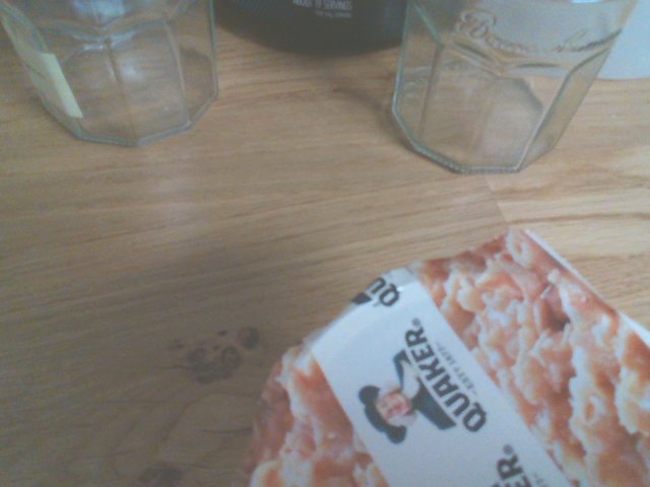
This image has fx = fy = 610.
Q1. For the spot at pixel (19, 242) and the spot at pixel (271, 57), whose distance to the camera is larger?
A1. The spot at pixel (271, 57) lies farther out.

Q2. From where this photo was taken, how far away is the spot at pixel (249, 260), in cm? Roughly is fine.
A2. 22cm.

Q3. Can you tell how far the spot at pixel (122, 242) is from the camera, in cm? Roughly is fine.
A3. Its depth is about 22cm.

